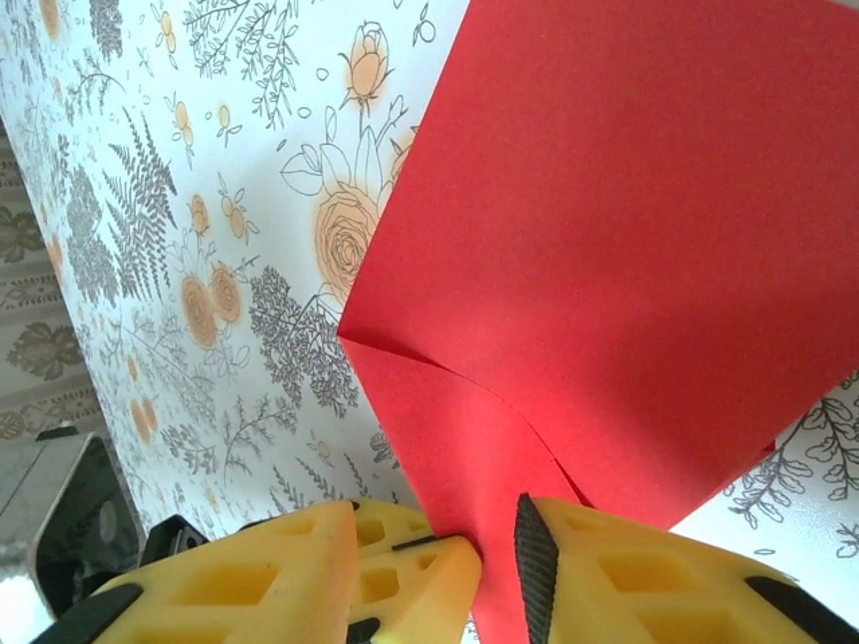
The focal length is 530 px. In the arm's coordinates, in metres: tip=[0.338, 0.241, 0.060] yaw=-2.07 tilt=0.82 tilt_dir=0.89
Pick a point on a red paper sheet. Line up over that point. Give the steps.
Red paper sheet: at (631, 269)
Spot straight below the gripper: (573, 433)
Gap right in the image ~ 0.010 m
Gap up in the image ~ 0.041 m
Image right, in the arm's axes = (cos(yaw), sin(yaw)) = (cos(-2.07), sin(-2.07)) = (-0.479, -0.878)
Image up, in the arm's axes = (-sin(yaw), cos(yaw)) = (0.878, -0.479)
Move = gap right * image right + gap up * image up = 0.010 * (-0.479, -0.878) + 0.041 * (0.878, -0.479) = (0.031, -0.028) m
New position = tip + move = (0.338, 0.241) + (0.031, -0.028) = (0.369, 0.213) m
Distance to move = sqrt(0.031**2 + (-0.028)**2) = 0.042 m
Lined up to begin with (within 0.02 m)? 0.042 >= 0.02, so no
